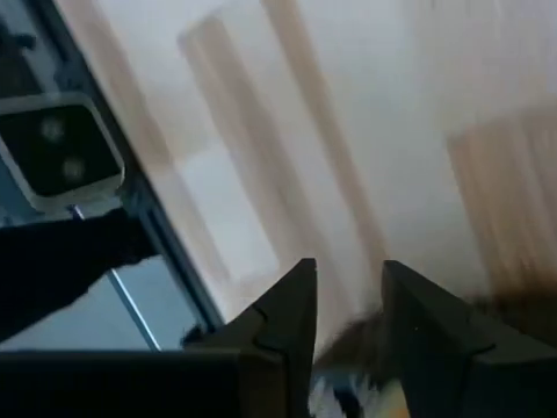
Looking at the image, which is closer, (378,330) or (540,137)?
(540,137)

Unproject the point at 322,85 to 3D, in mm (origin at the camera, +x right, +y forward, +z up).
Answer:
(16, 137, 45)

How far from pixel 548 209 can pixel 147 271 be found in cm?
20.4

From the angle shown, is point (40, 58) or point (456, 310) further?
point (40, 58)

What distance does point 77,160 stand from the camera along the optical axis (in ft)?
0.570

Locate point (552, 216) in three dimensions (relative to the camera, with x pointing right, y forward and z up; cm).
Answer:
(9.0, 11.5, -0.2)

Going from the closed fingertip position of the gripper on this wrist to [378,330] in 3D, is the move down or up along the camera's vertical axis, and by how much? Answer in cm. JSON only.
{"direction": "down", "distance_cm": 3.0}

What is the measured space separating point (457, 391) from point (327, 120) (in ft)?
0.344

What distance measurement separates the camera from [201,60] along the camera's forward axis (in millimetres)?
158

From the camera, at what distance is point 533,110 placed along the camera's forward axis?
0.352ft

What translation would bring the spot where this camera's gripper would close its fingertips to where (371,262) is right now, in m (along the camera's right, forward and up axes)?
(0.018, 0.048, -0.003)

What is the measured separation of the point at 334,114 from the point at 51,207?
0.395 ft

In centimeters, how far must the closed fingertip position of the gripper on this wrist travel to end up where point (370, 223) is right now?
4.6

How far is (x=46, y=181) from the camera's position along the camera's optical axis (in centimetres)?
16.3

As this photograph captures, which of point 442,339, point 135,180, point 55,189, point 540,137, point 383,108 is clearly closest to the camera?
point 442,339

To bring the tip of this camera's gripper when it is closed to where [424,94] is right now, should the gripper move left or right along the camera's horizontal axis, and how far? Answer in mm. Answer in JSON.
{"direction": "right", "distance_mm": 27}

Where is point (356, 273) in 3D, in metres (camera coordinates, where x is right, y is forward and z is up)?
(0.034, 0.161, -0.028)

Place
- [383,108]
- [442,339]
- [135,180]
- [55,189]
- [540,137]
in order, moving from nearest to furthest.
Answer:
[442,339]
[540,137]
[383,108]
[55,189]
[135,180]

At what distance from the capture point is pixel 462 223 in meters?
0.131

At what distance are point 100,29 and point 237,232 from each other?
0.110 m

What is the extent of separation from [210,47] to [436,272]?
12.6 cm

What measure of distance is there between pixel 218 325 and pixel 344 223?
0.356 feet

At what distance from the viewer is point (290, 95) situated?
144 mm

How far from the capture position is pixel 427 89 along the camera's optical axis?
0.120 meters

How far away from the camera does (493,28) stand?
0.344ft

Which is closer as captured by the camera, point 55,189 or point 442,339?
point 442,339

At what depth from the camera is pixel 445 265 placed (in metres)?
0.140
